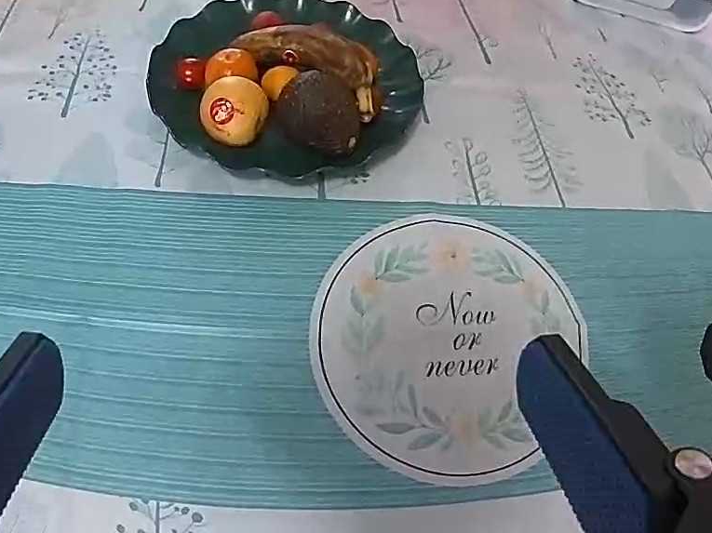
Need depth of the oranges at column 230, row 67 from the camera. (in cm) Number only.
47

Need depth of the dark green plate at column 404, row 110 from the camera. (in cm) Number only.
48

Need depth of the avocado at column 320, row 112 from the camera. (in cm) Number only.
43

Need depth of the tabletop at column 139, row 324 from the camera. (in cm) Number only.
37

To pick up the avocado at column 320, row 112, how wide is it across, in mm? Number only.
68

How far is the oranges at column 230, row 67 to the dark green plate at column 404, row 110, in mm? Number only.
151

